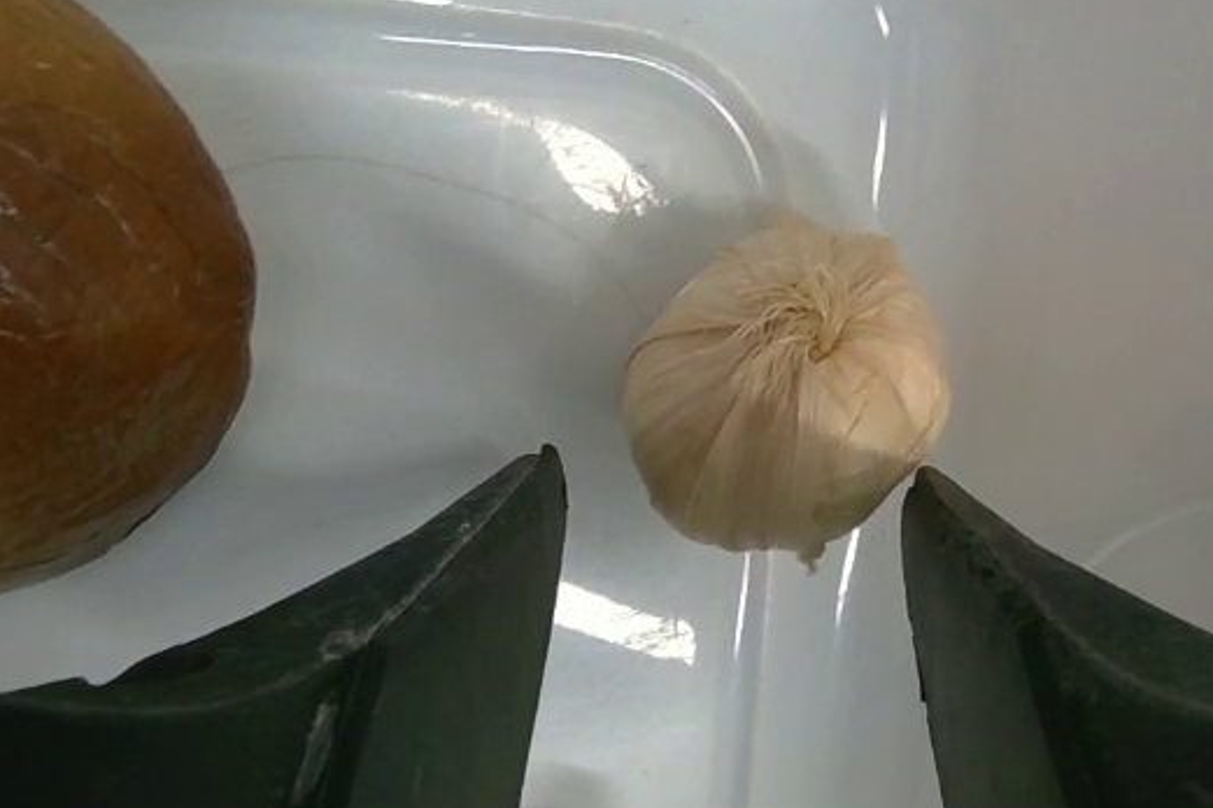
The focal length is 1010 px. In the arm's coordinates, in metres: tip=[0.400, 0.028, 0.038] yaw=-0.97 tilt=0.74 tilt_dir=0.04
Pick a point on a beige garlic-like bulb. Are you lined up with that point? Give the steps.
Beige garlic-like bulb: pixel (783, 385)
Where the gripper would land if lowered vertically: (727, 492)
Offset right in the picture ≈ 0.000 m
Offset up in the picture ≈ 0.021 m
Picture right, in the arm's axes = (cos(yaw), sin(yaw)) = (cos(-0.97), sin(-0.97)) = (0.565, -0.825)
Picture up, in the arm's axes = (-sin(yaw), cos(yaw)) = (0.825, 0.565)
Move = offset right × picture right + offset up × picture up = 0.000 × (0.565, -0.825) + 0.021 × (0.825, 0.565) = (0.017, 0.012) m
Goal = tip + move = (0.400, 0.028) + (0.017, 0.012) = (0.417, 0.040) m
Distance to move = √(0.017² + 0.012²) = 0.021 m
Lined up (within 0.02 m)? 0.021 ≥ 0.02, so no
